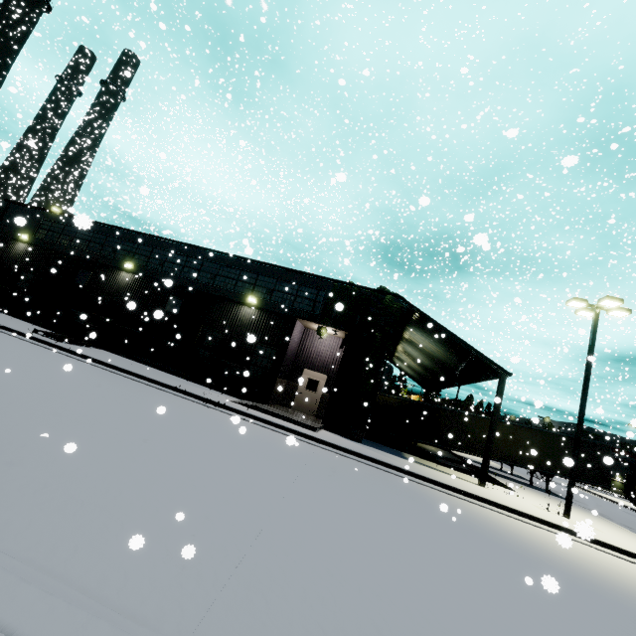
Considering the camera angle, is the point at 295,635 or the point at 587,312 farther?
the point at 587,312

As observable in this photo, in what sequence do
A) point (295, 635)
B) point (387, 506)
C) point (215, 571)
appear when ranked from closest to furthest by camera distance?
point (295, 635) < point (215, 571) < point (387, 506)

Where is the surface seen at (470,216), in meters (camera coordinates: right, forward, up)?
(2.30, 4.80, 1.54)

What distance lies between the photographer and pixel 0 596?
2.17 m

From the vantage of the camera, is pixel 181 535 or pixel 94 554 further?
pixel 181 535

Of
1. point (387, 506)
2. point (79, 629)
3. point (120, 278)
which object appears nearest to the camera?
point (79, 629)

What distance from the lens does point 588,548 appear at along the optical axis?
10.6 m

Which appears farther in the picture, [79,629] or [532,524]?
[532,524]

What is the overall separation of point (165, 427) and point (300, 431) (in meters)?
6.10

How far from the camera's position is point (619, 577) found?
842cm

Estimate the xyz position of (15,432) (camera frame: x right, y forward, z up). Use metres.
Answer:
(-5.10, 5.36, -1.93)

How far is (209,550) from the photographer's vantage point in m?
3.92

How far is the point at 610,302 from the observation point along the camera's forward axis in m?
14.5

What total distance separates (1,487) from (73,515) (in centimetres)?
97

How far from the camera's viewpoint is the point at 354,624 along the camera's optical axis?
137 inches

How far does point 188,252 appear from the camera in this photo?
2034 centimetres

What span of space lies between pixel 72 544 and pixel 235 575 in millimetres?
1734

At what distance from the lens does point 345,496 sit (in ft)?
25.2

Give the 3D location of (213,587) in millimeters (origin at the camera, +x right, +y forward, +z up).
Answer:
(-1091, 3311, -2809)

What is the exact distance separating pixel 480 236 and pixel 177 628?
4401 mm

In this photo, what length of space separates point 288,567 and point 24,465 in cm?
393

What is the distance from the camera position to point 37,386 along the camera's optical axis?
8.48m

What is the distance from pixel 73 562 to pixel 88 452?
9.74 ft
